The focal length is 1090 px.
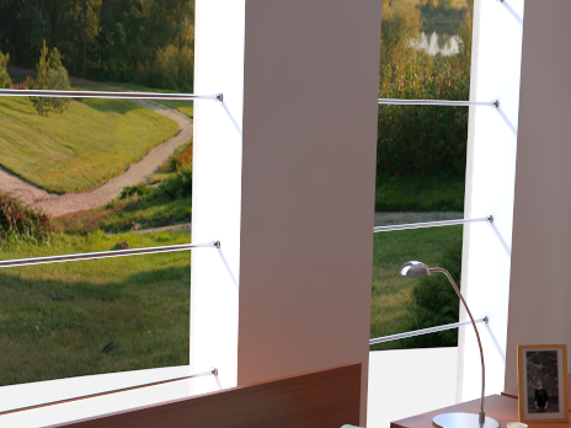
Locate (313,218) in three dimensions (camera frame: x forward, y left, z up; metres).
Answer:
(2.92, -0.07, -0.01)

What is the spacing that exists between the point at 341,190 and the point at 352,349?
1.50ft

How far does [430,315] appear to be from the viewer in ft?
18.6

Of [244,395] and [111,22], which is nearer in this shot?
[244,395]

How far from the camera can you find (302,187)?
9.45ft

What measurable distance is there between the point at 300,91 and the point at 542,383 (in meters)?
0.95

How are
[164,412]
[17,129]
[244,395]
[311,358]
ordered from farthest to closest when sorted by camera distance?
[17,129] > [311,358] > [244,395] > [164,412]

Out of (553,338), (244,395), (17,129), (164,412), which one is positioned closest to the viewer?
(164,412)

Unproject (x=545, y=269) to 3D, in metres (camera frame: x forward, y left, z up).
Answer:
(3.75, -0.87, -0.19)

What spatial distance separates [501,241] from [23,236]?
82.0 inches

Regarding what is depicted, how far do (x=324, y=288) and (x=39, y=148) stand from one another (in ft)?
6.80

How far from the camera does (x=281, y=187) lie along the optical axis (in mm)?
2827

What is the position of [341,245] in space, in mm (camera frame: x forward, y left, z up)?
(3011, -152, -86)

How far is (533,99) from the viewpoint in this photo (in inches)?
142

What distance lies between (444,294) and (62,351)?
6.65 feet

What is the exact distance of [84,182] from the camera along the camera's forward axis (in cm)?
476

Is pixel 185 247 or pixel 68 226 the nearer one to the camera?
pixel 185 247

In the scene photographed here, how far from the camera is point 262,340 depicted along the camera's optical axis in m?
2.83

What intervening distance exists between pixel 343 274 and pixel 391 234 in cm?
254

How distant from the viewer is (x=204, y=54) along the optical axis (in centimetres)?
280

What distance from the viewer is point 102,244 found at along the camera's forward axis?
15.9ft

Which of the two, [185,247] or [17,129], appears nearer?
[185,247]

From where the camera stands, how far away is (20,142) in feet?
15.0
